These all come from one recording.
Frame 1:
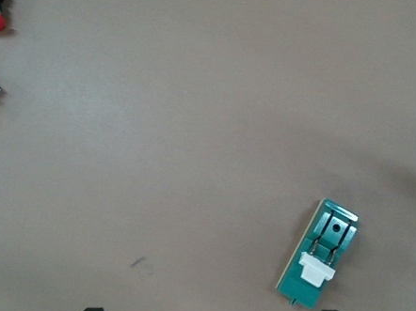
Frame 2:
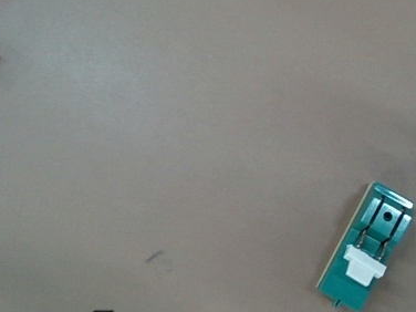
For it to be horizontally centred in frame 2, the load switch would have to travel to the left.
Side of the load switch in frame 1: right.
